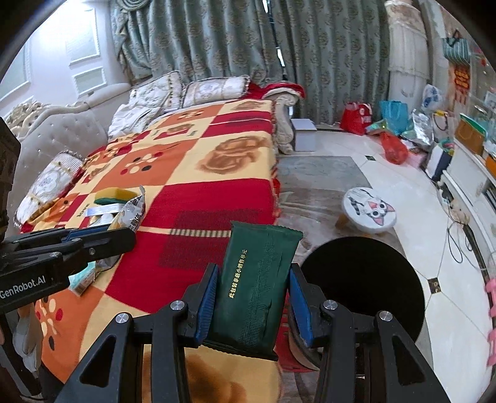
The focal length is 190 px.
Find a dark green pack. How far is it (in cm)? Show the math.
Location: (258, 285)
Endpoints: (217, 282), (285, 296)
Size in the image = sqrt((285 - 217)**2 + (296 - 282)**2) = 69 px
True size ~ 3.9 cm
Depth = focal length * true size / size in the image = 190 * 3.9 / 69 = 10.7 cm
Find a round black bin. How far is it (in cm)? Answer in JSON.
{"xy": [365, 279], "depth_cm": 26.8}
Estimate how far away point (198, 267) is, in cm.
24.0
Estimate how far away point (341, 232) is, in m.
0.830
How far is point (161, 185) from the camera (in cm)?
39.5
